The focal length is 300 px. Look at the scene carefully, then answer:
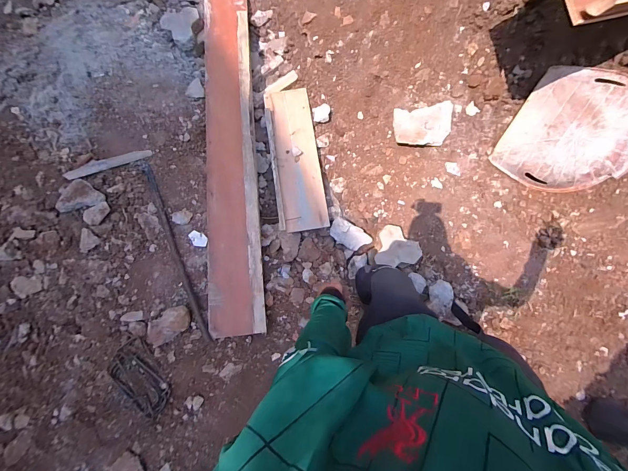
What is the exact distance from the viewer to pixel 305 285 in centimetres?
131.9

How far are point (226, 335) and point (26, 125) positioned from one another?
1302mm

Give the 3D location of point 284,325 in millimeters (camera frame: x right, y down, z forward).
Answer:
(-123, 380, 1269)

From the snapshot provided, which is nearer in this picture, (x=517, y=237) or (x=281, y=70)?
(x=517, y=237)

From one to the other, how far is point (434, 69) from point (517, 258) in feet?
2.88

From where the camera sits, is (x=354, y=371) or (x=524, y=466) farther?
(x=354, y=371)

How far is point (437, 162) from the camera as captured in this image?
134.4 centimetres

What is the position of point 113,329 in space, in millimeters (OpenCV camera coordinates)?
(-797, 376, 1201)

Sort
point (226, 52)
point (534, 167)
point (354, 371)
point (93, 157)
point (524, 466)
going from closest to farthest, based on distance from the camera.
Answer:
point (524, 466), point (354, 371), point (534, 167), point (93, 157), point (226, 52)

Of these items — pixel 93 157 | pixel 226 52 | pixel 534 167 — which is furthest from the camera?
pixel 226 52

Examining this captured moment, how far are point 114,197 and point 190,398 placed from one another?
0.90 m

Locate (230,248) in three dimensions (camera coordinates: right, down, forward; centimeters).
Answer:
(-35.1, 5.4, 126.0)

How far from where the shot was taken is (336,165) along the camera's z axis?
4.960 feet

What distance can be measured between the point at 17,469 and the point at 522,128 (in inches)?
89.83

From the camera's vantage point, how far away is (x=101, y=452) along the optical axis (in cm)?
110.5

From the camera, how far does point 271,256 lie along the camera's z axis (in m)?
1.38

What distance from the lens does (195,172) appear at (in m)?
1.37

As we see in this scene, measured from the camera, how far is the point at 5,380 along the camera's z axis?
119.6cm

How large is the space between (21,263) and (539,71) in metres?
2.19

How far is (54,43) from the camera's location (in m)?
1.48

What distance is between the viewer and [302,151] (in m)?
1.45

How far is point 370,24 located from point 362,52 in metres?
0.12
